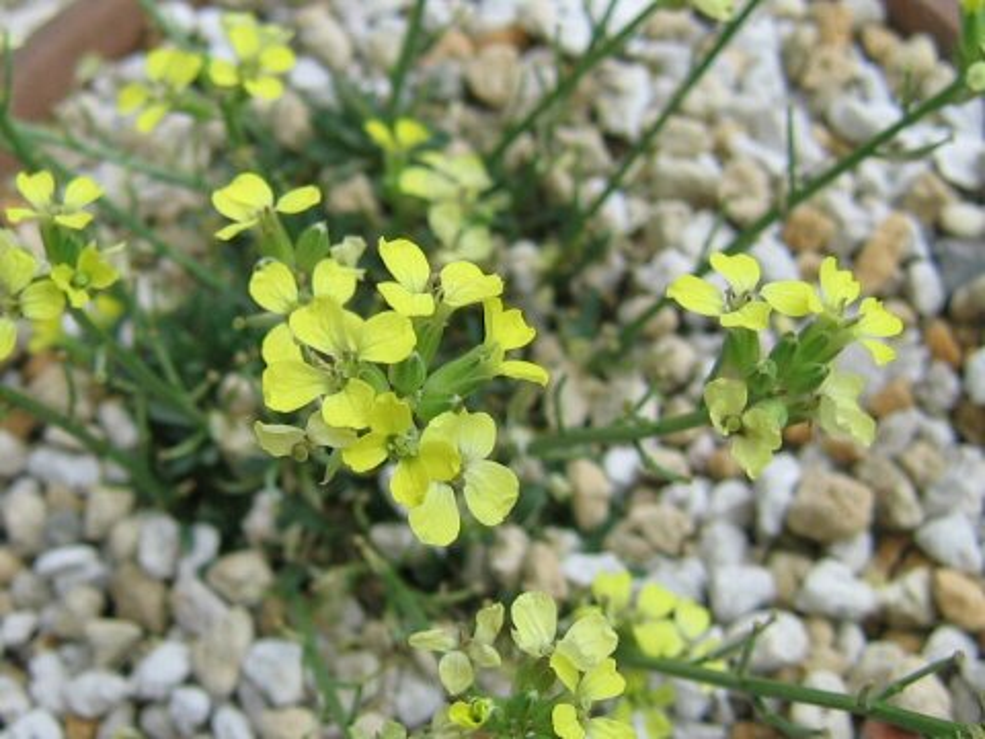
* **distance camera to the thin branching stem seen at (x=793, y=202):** 309 mm
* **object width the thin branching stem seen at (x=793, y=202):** 2 mm
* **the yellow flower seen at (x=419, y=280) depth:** 260 mm
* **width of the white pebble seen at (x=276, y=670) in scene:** 8 mm
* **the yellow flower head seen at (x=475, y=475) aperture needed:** 15 mm
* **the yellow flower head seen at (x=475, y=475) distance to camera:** 253 mm
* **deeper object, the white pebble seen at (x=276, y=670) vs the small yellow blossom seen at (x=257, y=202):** the white pebble
